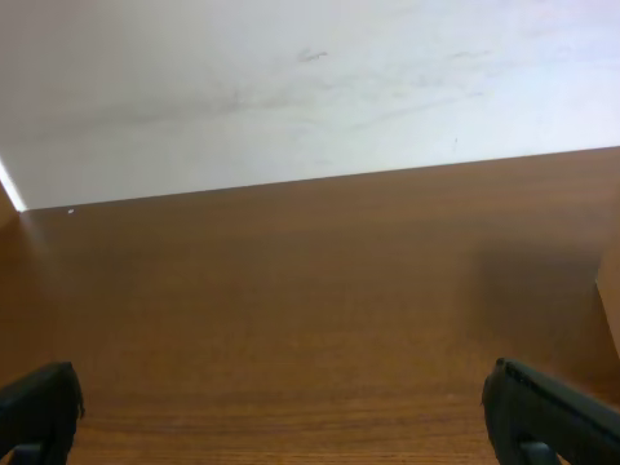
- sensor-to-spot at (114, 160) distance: 0.633 m.
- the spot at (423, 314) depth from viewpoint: 0.352 m.
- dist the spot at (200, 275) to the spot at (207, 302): 0.051 m.
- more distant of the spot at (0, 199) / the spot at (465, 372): The spot at (0, 199).
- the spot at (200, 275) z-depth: 0.443 m.
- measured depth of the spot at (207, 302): 0.401 m.
